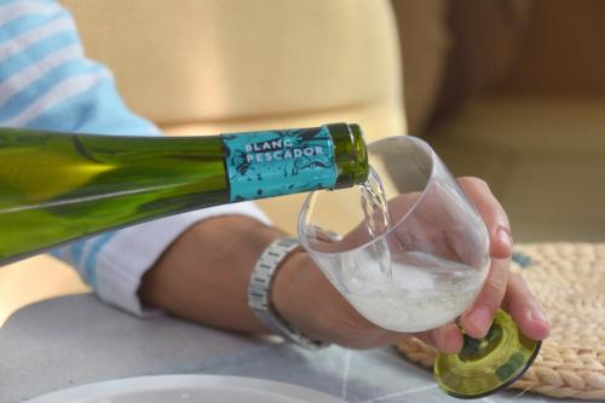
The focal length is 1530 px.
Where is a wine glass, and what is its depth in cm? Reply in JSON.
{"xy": [414, 260], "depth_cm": 73.8}
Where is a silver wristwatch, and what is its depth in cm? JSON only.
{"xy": [265, 294], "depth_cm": 90.8}
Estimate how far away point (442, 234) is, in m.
0.740
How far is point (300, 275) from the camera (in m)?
0.896
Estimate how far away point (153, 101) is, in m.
1.243
